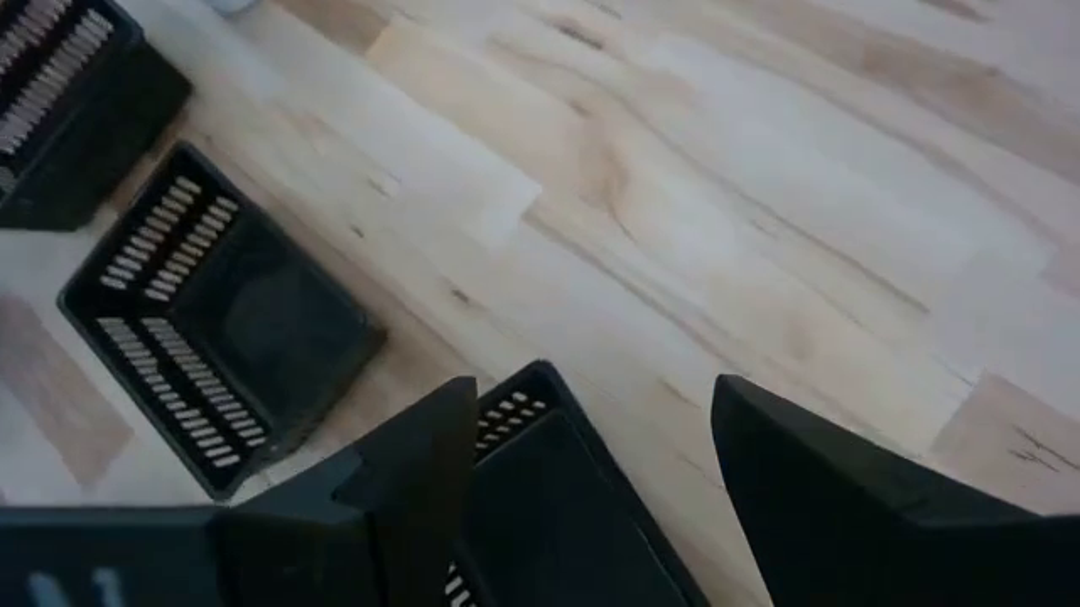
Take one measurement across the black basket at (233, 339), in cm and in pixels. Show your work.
True span: about 14.6 cm
Edges: (112, 231), (313, 428)
Span in the image = sqrt((313 - 112)^2 + (428 - 231)^2) = 281 px
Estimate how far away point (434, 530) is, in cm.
7.9
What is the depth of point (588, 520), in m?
0.259
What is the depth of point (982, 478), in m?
0.226
